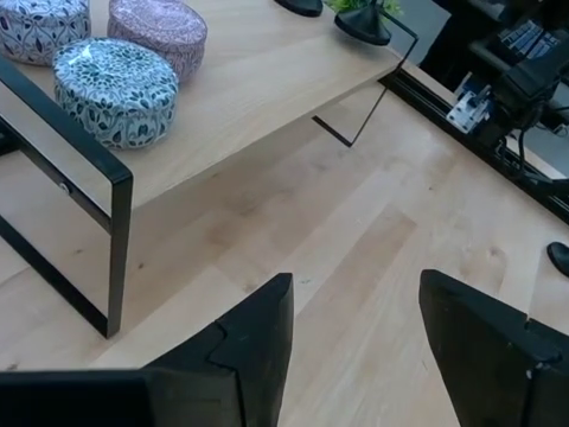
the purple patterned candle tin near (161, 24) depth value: 245 millimetres
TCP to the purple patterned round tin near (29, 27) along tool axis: 139 millimetres
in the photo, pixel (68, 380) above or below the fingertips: below
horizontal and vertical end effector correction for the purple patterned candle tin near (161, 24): left: 112 millimetres; up: 89 millimetres
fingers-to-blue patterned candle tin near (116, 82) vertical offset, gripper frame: up: 54 millimetres
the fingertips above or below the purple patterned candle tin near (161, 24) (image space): below
